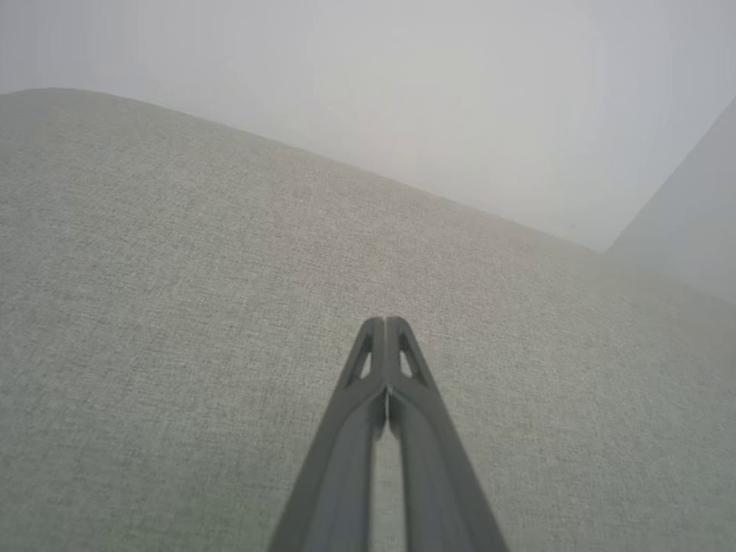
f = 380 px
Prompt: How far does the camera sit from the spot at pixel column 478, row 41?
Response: ~558 mm

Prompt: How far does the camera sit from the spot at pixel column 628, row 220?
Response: ~720 mm

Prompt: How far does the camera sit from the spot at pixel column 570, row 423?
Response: ~238 mm

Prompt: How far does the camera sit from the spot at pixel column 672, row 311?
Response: ~407 mm

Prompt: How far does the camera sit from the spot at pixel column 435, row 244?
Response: ~350 mm

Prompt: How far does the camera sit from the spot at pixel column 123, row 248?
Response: ~245 mm

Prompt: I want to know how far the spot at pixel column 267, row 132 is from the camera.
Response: ~644 mm

